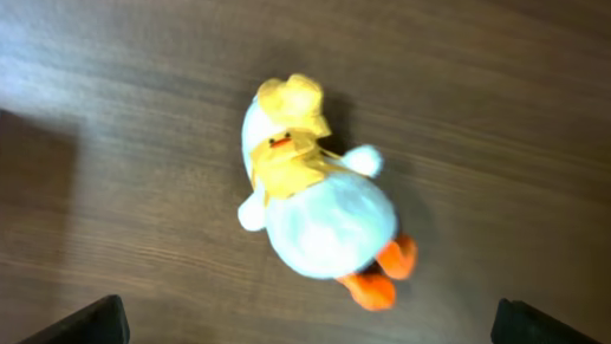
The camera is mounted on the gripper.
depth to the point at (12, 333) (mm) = 287
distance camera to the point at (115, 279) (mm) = 284
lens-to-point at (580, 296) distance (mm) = 295
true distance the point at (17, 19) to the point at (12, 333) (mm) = 224
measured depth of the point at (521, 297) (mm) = 293
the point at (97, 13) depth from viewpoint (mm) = 266
